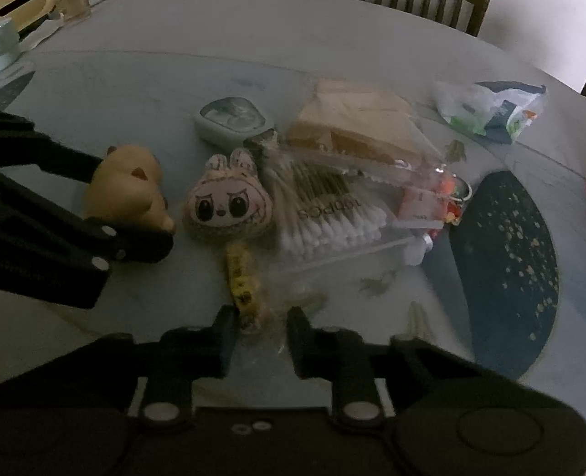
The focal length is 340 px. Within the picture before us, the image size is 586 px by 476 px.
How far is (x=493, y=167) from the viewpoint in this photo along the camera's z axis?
0.255m

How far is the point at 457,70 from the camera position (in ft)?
1.147

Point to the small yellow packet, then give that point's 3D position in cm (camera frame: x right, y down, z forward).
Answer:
(241, 274), at (-2.5, 1.8, 16.2)

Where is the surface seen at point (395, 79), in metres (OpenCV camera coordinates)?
(0.110, -0.164, 0.318)

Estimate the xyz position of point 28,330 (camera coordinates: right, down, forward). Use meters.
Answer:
(-0.158, 0.057, 0.154)

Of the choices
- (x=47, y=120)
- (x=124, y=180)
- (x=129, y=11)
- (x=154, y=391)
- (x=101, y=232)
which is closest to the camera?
(x=154, y=391)

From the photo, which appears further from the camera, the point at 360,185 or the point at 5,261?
the point at 360,185

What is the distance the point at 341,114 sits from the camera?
0.674 ft

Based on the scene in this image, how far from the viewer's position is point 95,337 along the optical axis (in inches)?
6.23

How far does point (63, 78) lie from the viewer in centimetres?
30.9

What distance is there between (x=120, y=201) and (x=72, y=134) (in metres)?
0.167

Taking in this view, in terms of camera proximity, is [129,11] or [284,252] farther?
[129,11]

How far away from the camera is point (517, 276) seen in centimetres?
19.7

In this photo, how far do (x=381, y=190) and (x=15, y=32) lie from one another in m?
0.603

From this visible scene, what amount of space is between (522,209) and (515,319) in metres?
0.102

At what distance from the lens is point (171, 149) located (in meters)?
0.240

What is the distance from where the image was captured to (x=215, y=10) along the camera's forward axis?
416 mm

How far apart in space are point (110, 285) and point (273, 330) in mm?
98
